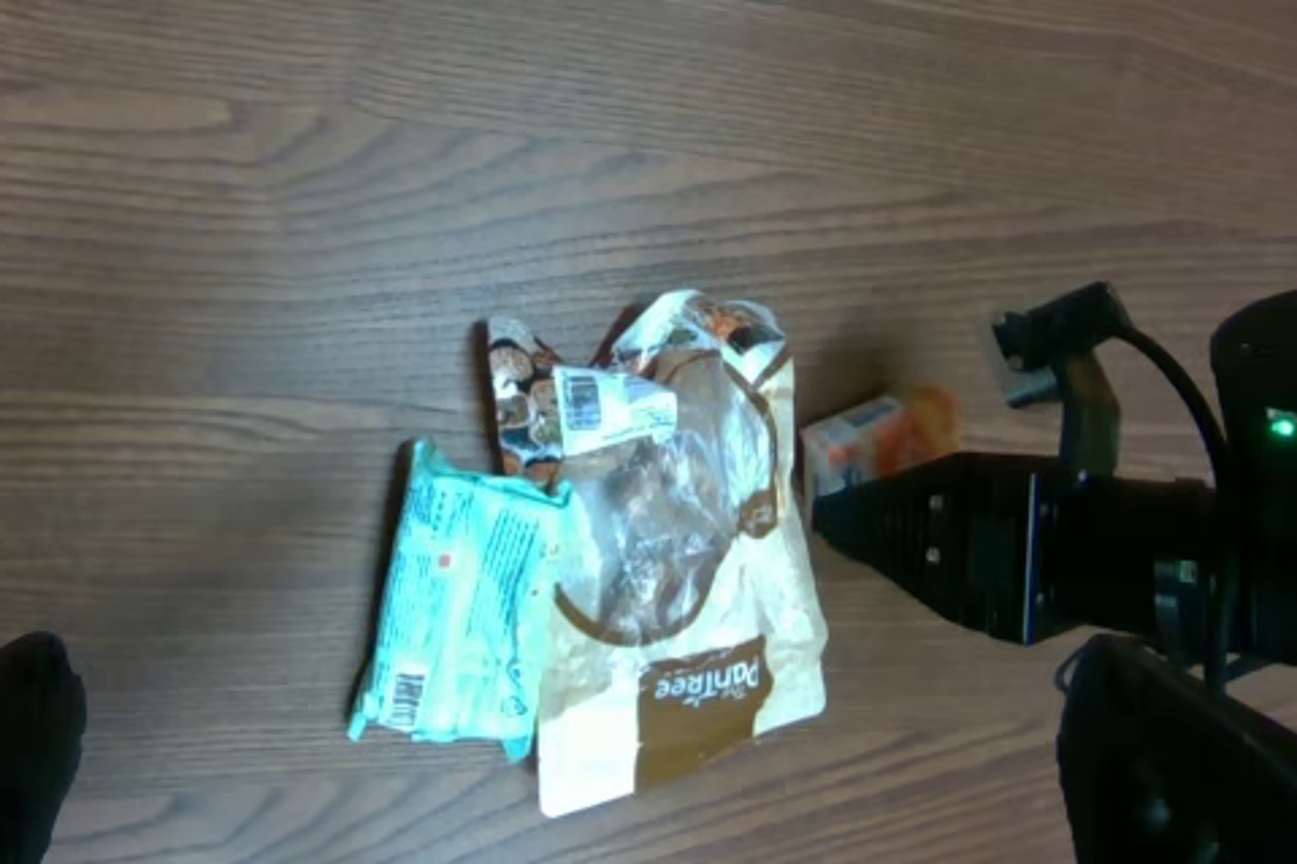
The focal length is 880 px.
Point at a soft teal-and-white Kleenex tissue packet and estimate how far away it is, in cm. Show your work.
Position in the image: (461, 643)
Edges: (439, 740), (498, 479)
Apparent size = √((498 - 439)² + (740 - 479)²) = 268 px
Actual size ≈ 11.3 cm
Distance from the camera = focal length × actual size / apparent size = 880 × 11.3 / 268 = 37.1 cm
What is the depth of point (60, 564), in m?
0.34
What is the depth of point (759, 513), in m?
0.41
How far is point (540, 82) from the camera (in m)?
0.40
